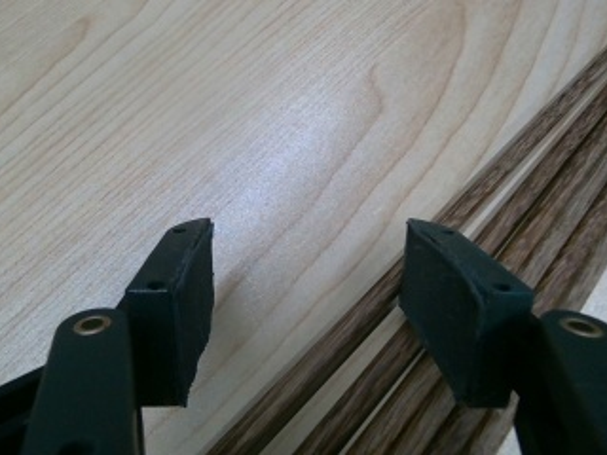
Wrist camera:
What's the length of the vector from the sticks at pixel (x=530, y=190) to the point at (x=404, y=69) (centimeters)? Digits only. 5.7
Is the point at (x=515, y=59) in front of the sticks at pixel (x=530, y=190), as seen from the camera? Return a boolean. false
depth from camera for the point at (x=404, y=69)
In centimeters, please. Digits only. 14.4
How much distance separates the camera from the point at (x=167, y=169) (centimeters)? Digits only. 12.6
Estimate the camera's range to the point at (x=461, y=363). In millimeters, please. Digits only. 75
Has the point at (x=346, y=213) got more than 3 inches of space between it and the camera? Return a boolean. true
